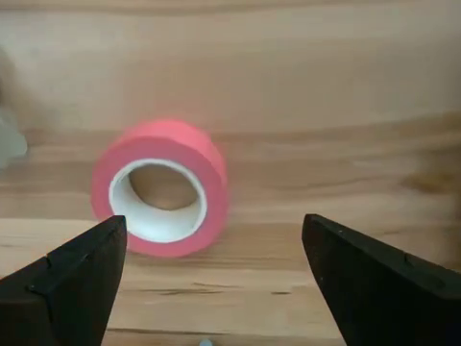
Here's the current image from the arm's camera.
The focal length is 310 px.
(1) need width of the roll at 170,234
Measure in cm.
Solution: I'd say 6.7 cm.
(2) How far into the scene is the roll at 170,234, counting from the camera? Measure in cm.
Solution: I'd estimate 16.7 cm.
